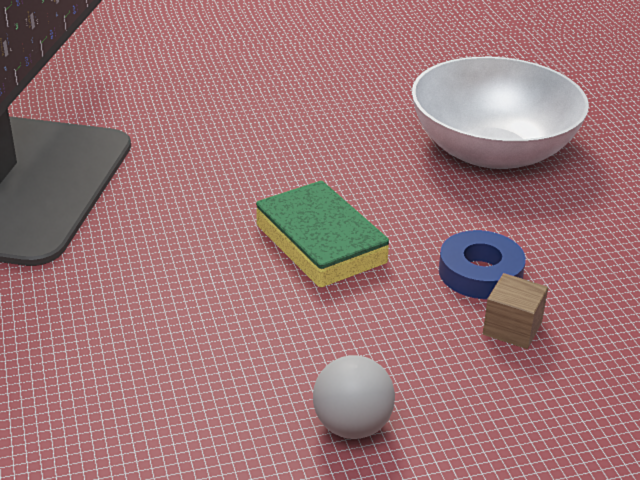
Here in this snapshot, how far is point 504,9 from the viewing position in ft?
4.407

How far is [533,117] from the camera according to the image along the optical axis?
1.093 metres

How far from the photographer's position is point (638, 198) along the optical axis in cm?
100.3

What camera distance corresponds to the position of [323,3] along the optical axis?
1346 millimetres

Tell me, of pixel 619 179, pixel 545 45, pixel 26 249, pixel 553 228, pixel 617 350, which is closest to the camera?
pixel 617 350

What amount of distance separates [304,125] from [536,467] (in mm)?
485

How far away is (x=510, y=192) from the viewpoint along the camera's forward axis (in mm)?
1006

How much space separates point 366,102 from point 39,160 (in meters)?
0.345

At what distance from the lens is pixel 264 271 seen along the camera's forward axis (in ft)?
2.956

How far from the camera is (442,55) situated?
1235mm

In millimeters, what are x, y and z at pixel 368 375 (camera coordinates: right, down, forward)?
(32, 91, 722)

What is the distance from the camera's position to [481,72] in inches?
43.62

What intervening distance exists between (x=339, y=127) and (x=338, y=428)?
445 mm

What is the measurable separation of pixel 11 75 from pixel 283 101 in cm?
29.9

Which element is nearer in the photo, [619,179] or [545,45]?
[619,179]

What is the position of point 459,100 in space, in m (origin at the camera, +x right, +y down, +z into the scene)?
(0.143, -0.143, 1.104)

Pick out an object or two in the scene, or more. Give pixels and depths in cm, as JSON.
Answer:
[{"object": "sponge", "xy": [322, 233], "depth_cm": 90.3}, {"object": "bowl", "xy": [498, 110], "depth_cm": 110.7}]

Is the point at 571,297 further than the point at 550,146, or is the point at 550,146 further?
the point at 550,146
